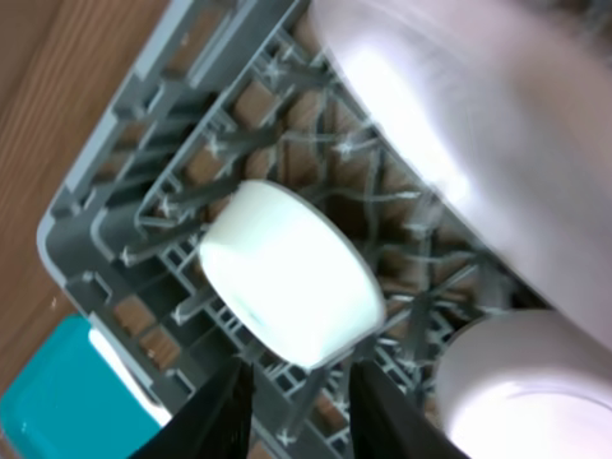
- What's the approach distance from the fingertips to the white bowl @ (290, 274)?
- around 0.126 m
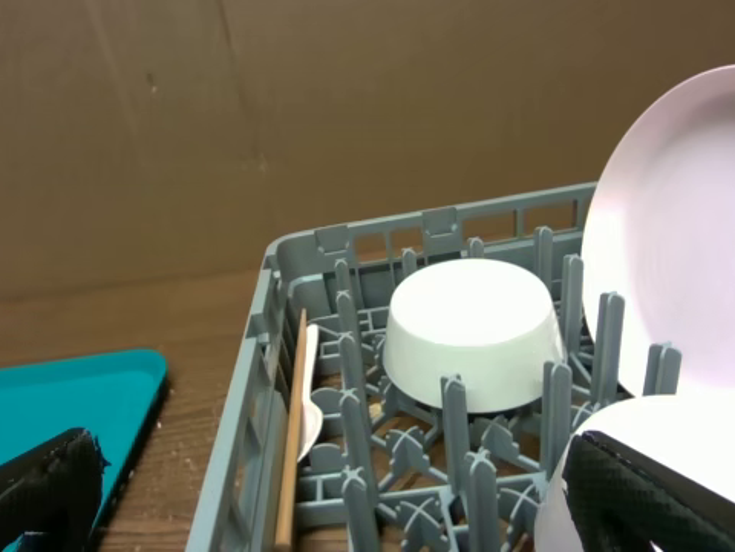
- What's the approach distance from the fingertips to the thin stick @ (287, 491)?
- around 0.122 m
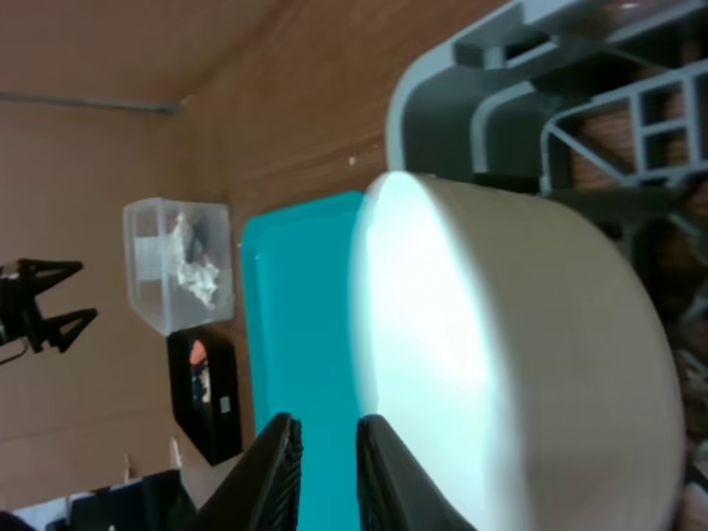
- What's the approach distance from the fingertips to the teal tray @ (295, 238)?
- around 0.386 m
